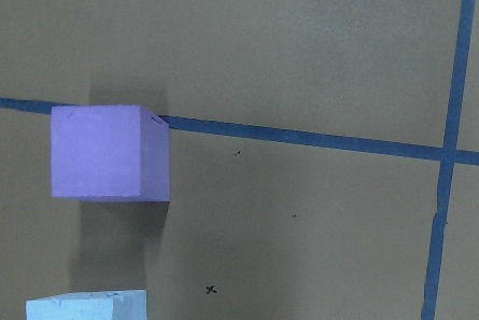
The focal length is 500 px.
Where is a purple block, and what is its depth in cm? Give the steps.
Position in the image: (110, 149)
Edges: (52, 153), (168, 153)
Apparent span = 168 - 52 = 116 px
True span: about 7.8 cm
Distance = focal length * true span / apparent span = 500 * 7.8 / 116 = 33.6 cm
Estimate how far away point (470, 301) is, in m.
0.375
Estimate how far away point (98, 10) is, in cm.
38.7
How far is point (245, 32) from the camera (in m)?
0.382
